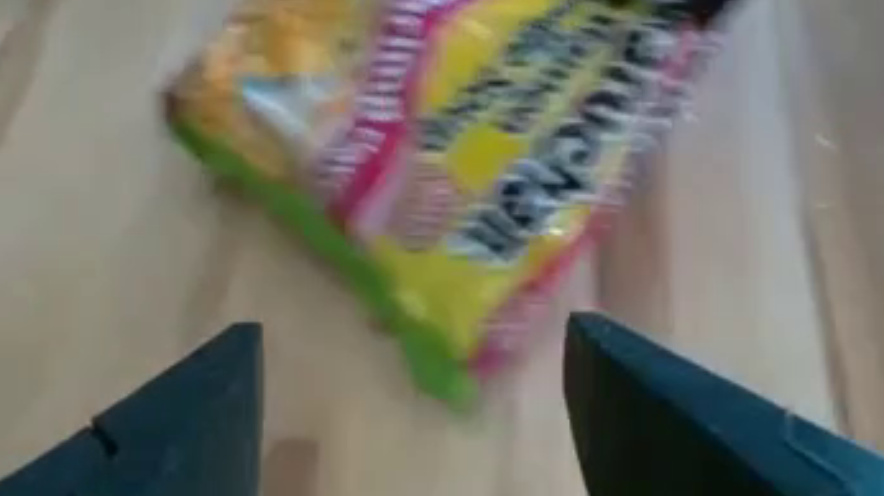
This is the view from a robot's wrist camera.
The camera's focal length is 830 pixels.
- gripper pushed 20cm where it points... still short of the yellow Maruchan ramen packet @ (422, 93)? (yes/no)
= no
